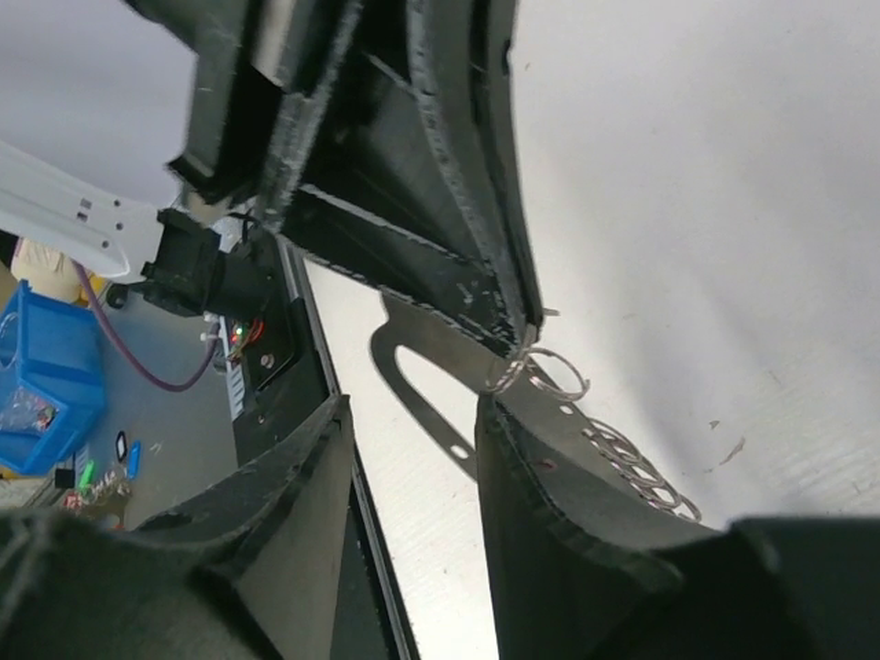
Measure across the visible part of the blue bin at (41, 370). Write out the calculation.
Actual size ≈ 24.7 cm
Opposite edges: (1, 464), (80, 306)
Size in pixels = √((80 - 1)² + (464 - 306)²) = 177 px
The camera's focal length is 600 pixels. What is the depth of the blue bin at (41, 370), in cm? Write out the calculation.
Depth = focal length · actual size / size in pixels = 600 · 24.7 / 177 = 83.7 cm
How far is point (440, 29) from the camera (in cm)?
11.5
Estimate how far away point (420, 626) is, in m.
0.386
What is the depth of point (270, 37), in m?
0.117
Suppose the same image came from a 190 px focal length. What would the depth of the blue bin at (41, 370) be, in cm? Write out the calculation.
Depth = focal length · actual size / size in pixels = 190 · 24.7 / 177 = 26.5 cm
